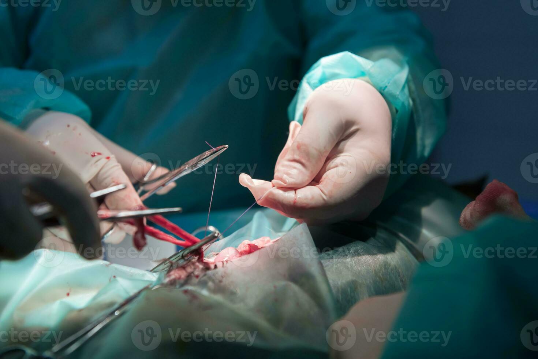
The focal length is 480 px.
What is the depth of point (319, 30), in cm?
45.7
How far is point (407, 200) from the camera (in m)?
0.401
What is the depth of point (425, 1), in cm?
48.3
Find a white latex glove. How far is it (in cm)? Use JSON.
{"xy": [332, 157], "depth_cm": 34.6}
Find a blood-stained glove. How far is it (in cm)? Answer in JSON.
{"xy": [97, 166], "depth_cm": 35.9}
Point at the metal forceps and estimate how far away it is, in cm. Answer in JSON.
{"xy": [178, 171], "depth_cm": 32.2}
